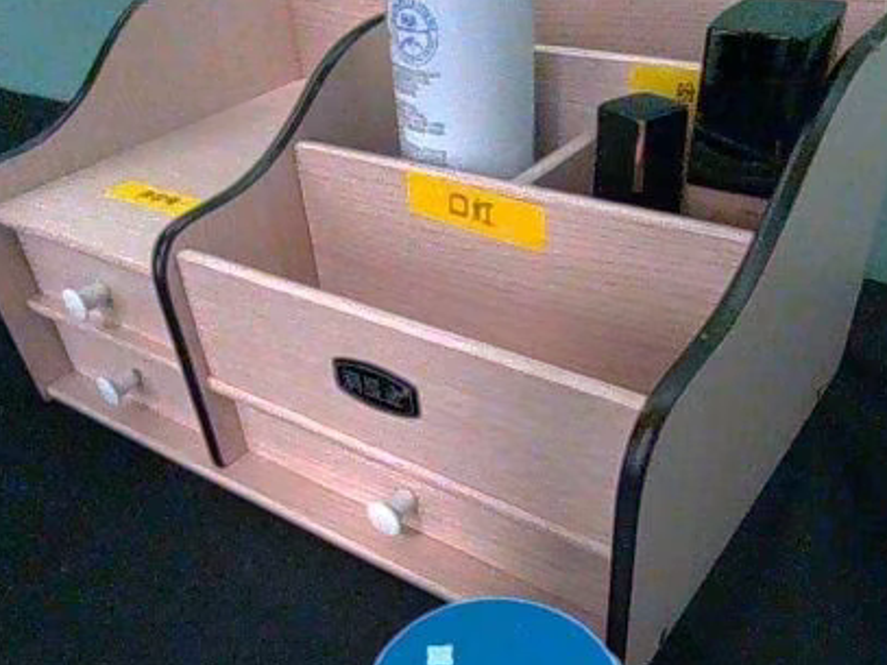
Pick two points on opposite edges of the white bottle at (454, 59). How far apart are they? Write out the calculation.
Real size ≈ 4.2 cm
Edges: (394, 60), (533, 58)
Size in the image = √((533 - 394)² + (60 - 58)²) = 139 px
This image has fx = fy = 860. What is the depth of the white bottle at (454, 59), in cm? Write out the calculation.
Distance from the camera = focal length × real size / size in the image = 860 × 4.2 / 139 = 26.0 cm
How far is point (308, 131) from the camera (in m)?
0.290
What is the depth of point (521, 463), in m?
0.221
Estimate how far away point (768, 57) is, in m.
0.205
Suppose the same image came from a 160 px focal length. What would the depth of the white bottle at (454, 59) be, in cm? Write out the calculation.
Distance from the camera = focal length × real size / size in the image = 160 × 4.2 / 139 = 4.8 cm
